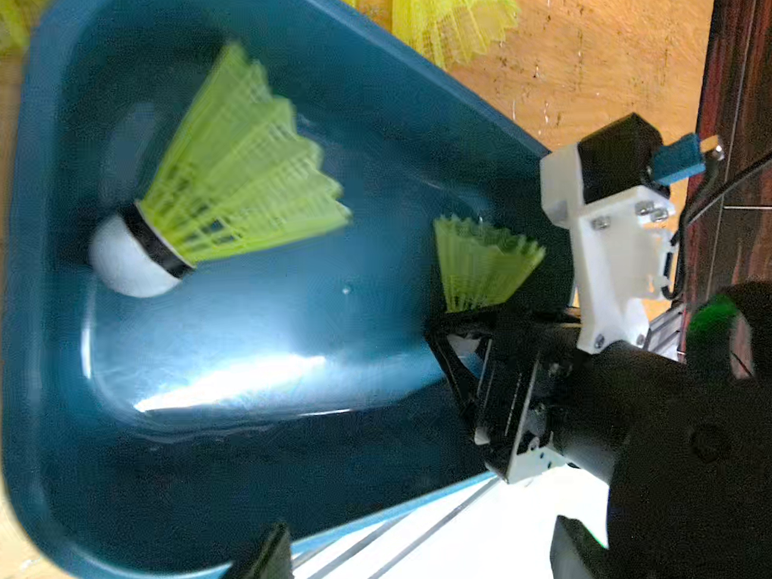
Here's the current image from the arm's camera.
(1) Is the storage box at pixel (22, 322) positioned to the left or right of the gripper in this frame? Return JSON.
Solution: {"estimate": "left"}
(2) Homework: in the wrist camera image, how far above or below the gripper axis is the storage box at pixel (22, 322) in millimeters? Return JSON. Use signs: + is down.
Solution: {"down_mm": -48}
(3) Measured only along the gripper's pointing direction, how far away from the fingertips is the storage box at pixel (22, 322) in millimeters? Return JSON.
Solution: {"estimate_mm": 12}
